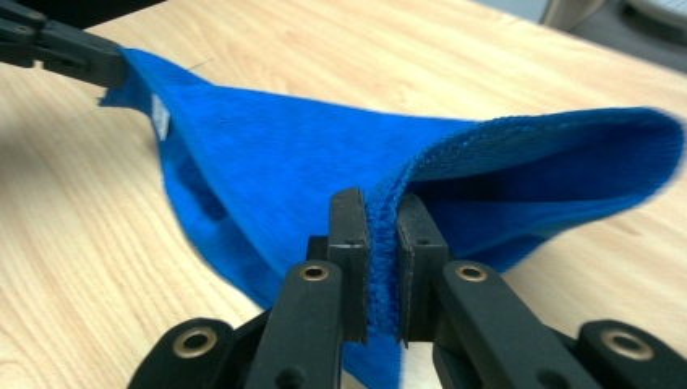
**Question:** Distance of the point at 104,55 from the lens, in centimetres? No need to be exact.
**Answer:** about 20cm

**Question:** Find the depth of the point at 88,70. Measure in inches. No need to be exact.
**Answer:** about 8in

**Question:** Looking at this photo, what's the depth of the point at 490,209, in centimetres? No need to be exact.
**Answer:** about 16cm

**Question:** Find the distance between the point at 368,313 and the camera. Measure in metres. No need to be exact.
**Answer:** about 0.08m

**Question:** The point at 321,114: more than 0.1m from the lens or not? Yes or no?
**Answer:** yes

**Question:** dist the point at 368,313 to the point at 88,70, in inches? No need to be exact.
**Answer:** about 9in

